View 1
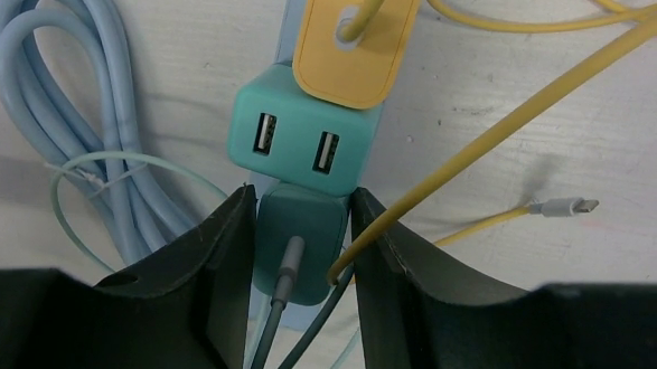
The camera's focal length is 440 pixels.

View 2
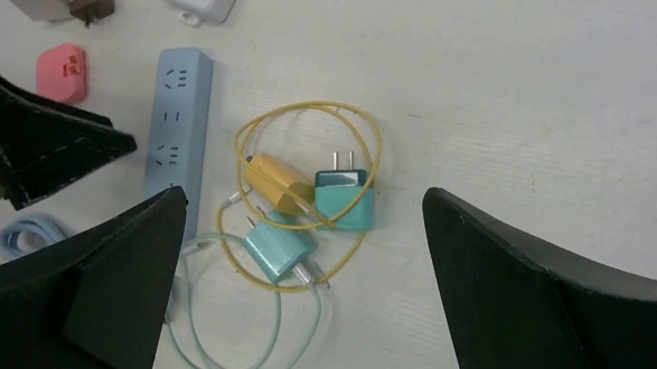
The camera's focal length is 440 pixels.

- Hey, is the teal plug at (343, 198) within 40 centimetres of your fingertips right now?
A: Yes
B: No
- A
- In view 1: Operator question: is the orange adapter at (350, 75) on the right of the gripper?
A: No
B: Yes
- B
